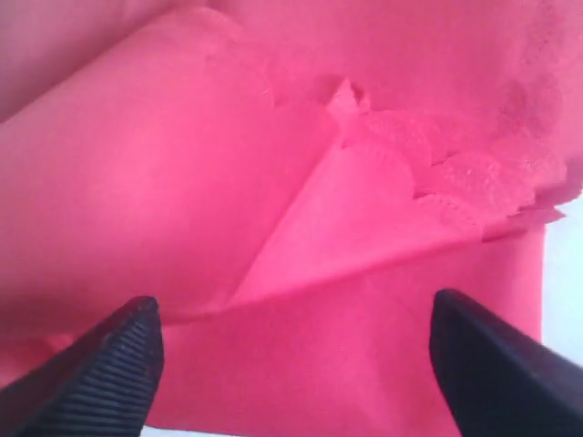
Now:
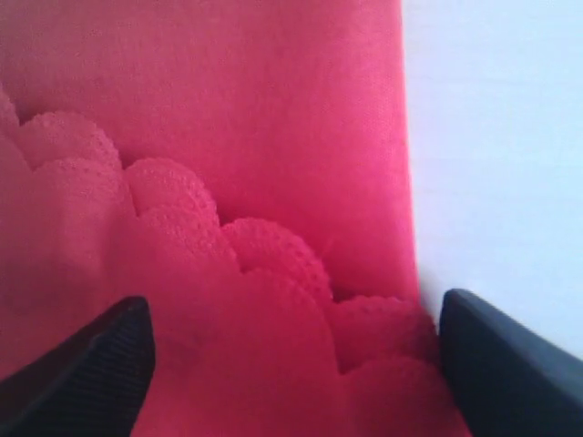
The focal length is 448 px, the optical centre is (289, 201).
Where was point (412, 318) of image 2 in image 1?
on the gripper
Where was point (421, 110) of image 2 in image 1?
out of view
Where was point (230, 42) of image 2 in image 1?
out of view
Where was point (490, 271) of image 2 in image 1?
out of view
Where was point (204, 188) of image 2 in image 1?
out of view
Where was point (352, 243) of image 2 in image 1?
out of view
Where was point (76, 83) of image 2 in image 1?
out of view
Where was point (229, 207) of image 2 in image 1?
out of view
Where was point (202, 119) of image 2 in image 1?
out of view
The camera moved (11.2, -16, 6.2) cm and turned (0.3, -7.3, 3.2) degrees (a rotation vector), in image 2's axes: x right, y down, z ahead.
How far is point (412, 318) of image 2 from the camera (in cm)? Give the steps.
In image 1: it moves with the camera, so can't triangulate
Depth by eye ≈ 10.6 cm
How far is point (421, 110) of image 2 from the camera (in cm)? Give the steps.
In image 1: out of view, so can't triangulate
Depth by eye ≈ 12.5 cm
